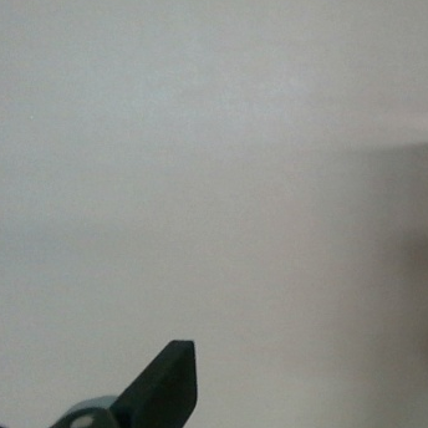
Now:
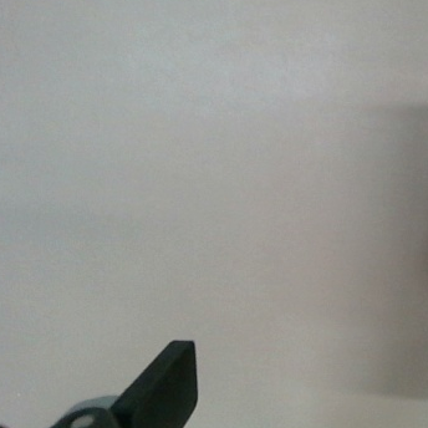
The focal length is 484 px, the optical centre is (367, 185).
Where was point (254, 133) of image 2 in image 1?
[220, 182]
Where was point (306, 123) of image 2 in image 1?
[275, 170]
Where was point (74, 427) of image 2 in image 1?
on the gripper
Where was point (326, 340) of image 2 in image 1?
[305, 392]
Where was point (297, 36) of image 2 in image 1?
[262, 81]
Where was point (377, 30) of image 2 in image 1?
[344, 72]
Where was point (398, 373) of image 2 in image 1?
[382, 422]
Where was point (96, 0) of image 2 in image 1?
[45, 49]
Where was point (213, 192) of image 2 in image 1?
[179, 245]
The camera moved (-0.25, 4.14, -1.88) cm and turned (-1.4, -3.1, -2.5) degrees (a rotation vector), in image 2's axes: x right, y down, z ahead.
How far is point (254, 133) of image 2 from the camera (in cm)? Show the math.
Same point in image 1: (220, 182)
Lens distortion: small
Without the rotation = (220, 182) rotated by (1.4, 3.1, 2.5) degrees = (249, 165)
Shift in y = 165 - 133 = 32 px
Pixels from centre = 165 - 185 = -20 px
Depth = (focal length · move down - pixels from centre · move ahead) / shift = (484 · 4.14 - (-20) · (-1.88)) / 32 = (2003.76 - 37.6) / 32 = 1966.16 / 32 = 61.4 cm
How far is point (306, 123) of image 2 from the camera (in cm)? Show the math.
Same point in image 1: (275, 170)
Lens distortion: small
Without the rotation = (275, 170) rotated by (1.4, 3.1, 2.5) degrees = (303, 155)
Shift in y = 155 - 123 = 32 px
Pixels from centre = 155 - 185 = -30 px
Depth = (focal length · move down - pixels from centre · move ahead) / shift = (484 · 4.14 - (-30) · (-1.88)) / 32 = (2003.76 - 56.4) / 32 = 1947.36 / 32 = 60.9 cm
